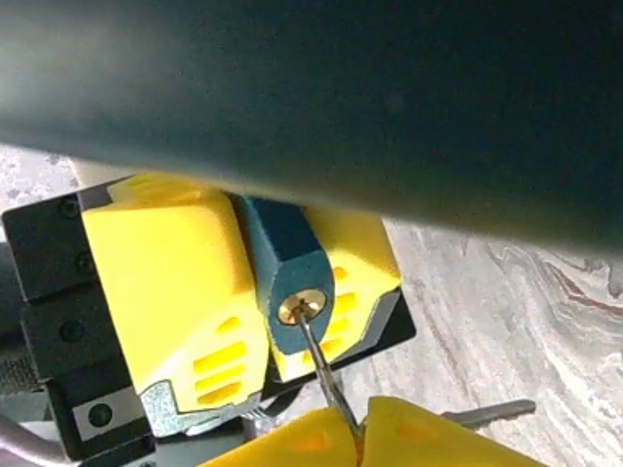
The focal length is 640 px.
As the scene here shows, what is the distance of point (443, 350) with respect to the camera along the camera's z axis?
0.339 meters

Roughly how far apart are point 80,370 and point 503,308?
158mm

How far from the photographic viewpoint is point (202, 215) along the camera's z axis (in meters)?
0.104

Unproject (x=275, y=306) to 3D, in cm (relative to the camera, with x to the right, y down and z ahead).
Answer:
(-0.6, 1.2, 10.2)

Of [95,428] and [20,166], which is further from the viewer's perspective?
[20,166]

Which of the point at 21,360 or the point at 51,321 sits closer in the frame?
the point at 51,321

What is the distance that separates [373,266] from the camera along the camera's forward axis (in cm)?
11.7

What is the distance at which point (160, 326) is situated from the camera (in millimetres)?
106

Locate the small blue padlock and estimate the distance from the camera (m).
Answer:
(277, 248), 0.095 m

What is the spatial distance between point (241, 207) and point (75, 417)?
0.102m

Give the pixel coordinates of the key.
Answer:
(329, 376)

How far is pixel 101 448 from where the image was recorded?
0.178m

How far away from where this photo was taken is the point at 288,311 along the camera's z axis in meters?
0.106

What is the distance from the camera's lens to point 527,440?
0.251m

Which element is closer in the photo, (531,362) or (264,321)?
(264,321)

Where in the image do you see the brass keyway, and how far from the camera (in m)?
(303, 309), 0.108 m

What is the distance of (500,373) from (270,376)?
15.7cm

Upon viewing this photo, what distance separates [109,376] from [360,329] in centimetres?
8.1

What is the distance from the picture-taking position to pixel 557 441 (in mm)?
225

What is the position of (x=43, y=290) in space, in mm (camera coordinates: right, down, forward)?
(-69, 15, 170)
